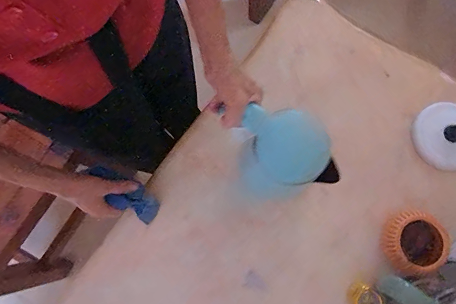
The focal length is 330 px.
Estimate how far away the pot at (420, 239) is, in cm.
61.7
